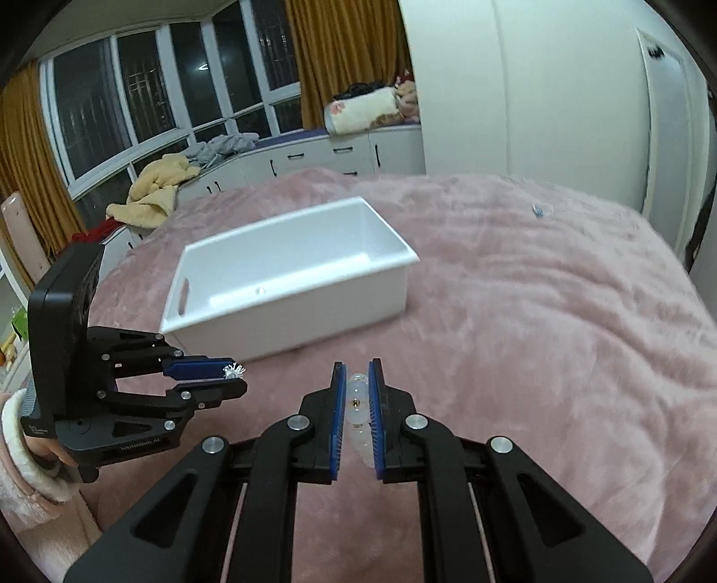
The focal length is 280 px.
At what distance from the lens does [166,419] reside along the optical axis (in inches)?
4.96

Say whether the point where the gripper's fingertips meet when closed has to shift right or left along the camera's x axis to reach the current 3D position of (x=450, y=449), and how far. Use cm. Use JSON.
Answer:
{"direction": "right", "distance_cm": 2.3}

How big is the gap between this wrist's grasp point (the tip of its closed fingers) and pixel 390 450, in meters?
0.065

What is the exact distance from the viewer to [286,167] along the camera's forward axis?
175.9 centimetres

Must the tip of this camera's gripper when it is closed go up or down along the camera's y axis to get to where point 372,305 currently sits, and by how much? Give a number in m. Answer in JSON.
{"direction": "up", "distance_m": 0.028}

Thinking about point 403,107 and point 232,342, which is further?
point 403,107

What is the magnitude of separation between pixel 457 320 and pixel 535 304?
0.116 m

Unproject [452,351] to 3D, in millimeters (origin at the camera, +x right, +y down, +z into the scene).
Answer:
(106, 60, 295)

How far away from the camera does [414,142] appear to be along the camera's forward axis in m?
1.359

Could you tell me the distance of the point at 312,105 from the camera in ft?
5.944

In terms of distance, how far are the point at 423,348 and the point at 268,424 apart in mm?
194

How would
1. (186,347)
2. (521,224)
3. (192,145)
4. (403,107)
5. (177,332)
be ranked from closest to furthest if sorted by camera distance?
(177,332)
(186,347)
(521,224)
(403,107)
(192,145)

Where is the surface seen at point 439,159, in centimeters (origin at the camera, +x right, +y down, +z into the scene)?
(36.9, -63.0, 110.2)

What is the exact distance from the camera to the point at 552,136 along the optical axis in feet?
2.720

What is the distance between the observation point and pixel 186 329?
252mm

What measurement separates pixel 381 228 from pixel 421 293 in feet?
0.342

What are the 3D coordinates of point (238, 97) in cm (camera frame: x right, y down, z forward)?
(-123.8, -206.3, 206.9)

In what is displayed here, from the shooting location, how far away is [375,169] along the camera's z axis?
1.563 metres

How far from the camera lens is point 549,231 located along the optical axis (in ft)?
1.333

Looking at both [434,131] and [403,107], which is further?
[403,107]

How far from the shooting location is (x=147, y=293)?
0.526m

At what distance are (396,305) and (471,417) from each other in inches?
6.48

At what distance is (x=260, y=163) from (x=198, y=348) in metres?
1.934

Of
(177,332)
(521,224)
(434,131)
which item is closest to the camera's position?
(177,332)

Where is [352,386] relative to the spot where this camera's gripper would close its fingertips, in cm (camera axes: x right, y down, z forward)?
(-0.4, 0.1, -1.5)

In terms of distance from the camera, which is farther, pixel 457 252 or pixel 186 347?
pixel 457 252

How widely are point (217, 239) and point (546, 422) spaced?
0.475m
